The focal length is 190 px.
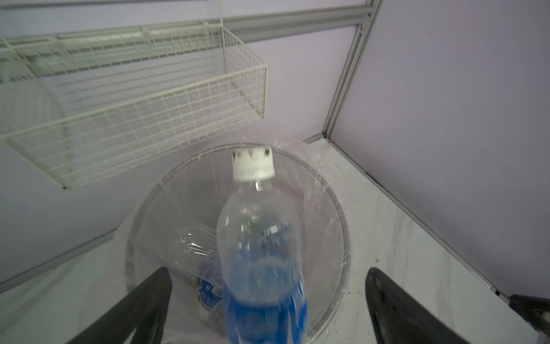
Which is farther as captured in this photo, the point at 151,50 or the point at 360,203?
the point at 360,203

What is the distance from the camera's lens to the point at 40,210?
37.9 centimetres

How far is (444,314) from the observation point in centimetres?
44.1

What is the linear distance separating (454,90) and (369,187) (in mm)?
318

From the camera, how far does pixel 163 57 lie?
0.330 metres

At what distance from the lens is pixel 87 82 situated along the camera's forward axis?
0.961ft

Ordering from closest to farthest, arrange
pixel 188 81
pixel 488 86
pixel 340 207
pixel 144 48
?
pixel 340 207, pixel 144 48, pixel 188 81, pixel 488 86

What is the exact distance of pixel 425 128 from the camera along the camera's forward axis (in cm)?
53.4

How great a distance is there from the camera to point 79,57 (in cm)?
26.6

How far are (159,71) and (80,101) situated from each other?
0.124 meters

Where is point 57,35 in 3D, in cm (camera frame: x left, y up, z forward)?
(27.4, 16.1, 24.9)

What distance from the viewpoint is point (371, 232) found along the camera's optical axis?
55.0 cm

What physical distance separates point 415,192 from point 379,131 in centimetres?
21.7

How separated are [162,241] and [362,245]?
1.597 ft

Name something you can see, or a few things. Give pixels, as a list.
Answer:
- big bottle (258, 238)

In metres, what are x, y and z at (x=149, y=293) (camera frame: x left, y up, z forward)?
(0.048, -0.046, 0.077)

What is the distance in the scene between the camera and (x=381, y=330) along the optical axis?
0.274ft
